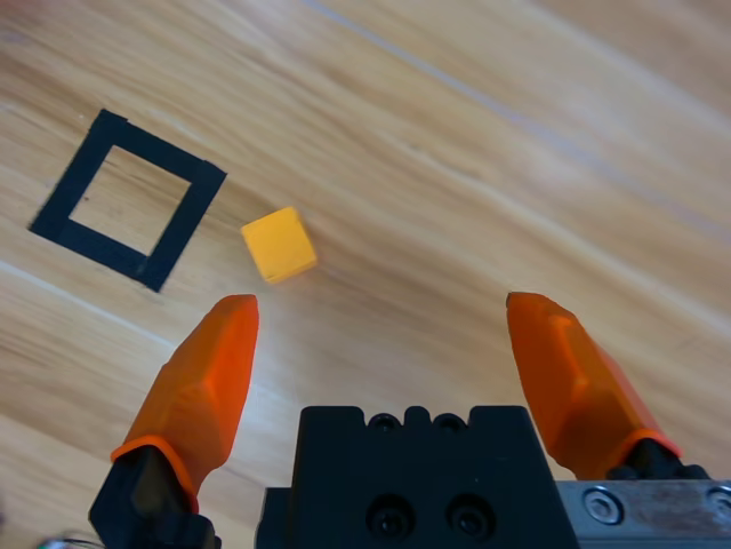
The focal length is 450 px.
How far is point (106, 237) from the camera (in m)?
0.321
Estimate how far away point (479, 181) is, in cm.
36.4
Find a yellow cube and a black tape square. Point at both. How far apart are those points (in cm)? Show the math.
Yellow cube: at (278, 240), depth ≈ 30.0 cm
Black tape square: at (110, 130), depth ≈ 32.7 cm
Gap in the image plane ≈ 15.5 cm
Depth gap = 32.7 − 30.0 = 2.7 cm
Straight-line distance = √(gap in the image plane² + depth gap²) = √(15.5² + 2.7²) = 15.7 cm
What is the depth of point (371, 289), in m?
0.345
